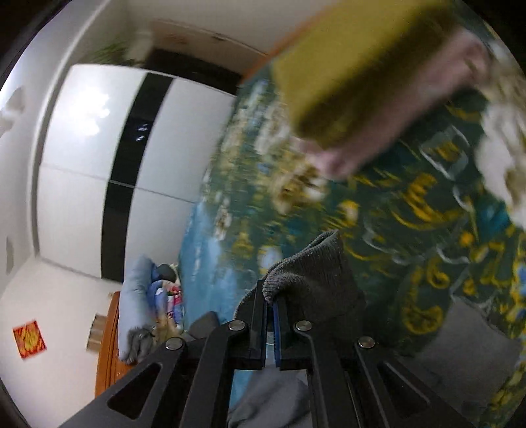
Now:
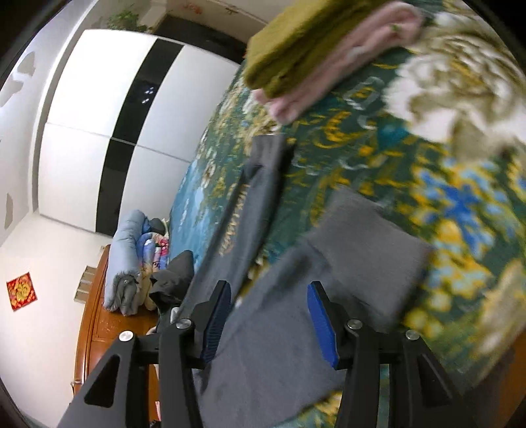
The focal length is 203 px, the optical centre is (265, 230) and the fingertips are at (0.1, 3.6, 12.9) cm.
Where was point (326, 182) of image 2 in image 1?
[420, 275]
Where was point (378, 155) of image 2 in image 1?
[482, 248]
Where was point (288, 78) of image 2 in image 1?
[349, 123]
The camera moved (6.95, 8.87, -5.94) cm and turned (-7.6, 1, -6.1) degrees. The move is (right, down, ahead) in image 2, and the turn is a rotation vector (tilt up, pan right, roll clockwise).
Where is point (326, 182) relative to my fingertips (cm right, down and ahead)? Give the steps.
In image 1: (420, 275)
Lens distortion: too large to triangulate
Depth by eye ≈ 21.0 cm
Right of the camera ≈ 6.6 cm
Down from the camera ≈ -5.3 cm
From the fingertips = (right, down, depth) - fingertips = (6.6, -5.3, 21.0) - (0.1, 3.6, 12.9) = (6.5, -8.9, 8.1) cm
Between the fingers? no
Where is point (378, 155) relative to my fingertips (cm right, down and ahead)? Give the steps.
In image 1: (482, 248)
Lens distortion: too large to triangulate
Depth by eye ≈ 15.6 cm
Right of the camera ≈ 10.3 cm
Down from the camera ≈ -6.9 cm
From the fingertips = (right, down, depth) - fingertips = (10.3, -6.9, 15.6) - (0.1, 3.6, 12.9) = (10.2, -10.5, 2.7) cm
Between the fingers? no
